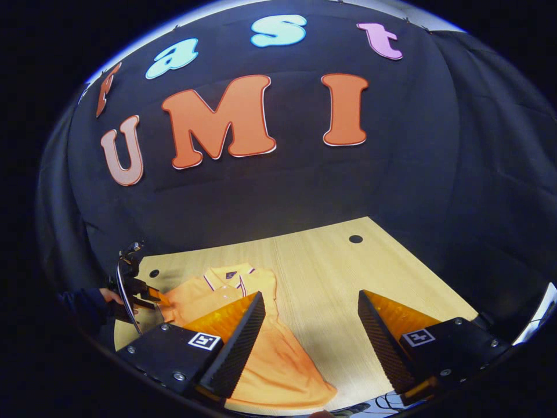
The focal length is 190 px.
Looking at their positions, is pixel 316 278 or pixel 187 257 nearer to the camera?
pixel 316 278

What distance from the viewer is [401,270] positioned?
0.465 metres

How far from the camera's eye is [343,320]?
365mm

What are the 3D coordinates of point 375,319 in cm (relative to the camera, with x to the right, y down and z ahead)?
(5.7, 7.8, 8.5)

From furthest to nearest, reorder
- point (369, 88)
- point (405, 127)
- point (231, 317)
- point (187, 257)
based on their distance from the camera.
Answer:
point (187, 257), point (405, 127), point (369, 88), point (231, 317)

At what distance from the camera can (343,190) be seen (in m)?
0.719

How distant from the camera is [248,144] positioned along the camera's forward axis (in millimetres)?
588

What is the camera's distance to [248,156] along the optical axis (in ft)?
2.002

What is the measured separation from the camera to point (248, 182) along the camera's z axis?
661mm

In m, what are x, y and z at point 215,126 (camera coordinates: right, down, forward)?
(-0.218, -0.306, 0.541)

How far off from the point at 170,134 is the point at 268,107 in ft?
1.183

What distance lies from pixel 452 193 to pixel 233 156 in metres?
0.826

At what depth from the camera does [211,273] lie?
0.601 metres

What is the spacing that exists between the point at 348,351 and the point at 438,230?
0.650 m

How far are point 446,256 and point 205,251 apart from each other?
42.30 inches

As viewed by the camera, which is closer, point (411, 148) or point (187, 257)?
point (411, 148)

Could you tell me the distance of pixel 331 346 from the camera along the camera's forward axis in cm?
30.0

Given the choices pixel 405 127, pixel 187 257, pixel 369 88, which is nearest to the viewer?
pixel 369 88

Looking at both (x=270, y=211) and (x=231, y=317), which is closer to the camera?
(x=231, y=317)

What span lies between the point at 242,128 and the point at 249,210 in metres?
0.348

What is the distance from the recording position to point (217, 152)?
1.933 ft

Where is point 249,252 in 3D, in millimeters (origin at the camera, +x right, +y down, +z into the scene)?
(-116, 194, 714)

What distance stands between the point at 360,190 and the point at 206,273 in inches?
28.03
